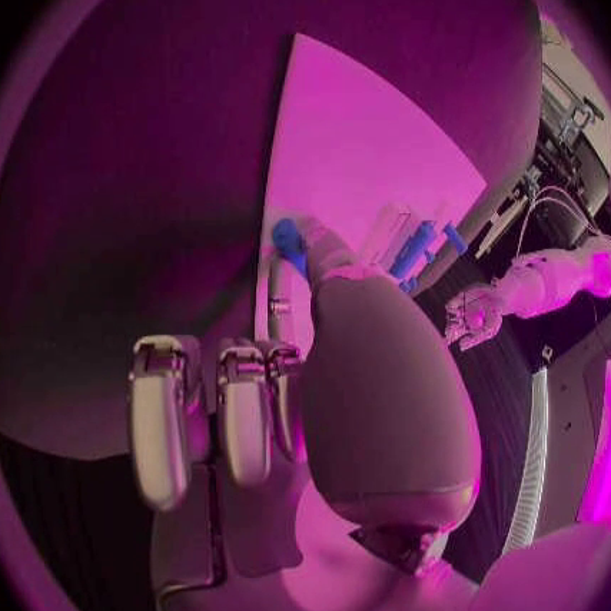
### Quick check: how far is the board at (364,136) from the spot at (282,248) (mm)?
About 79 mm

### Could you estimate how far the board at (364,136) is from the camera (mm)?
About 101 mm

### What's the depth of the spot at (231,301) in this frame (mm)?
About 147 mm

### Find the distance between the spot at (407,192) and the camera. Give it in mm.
About 159 mm

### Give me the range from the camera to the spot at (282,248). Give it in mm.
About 125 mm

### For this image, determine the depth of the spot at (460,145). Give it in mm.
About 140 mm

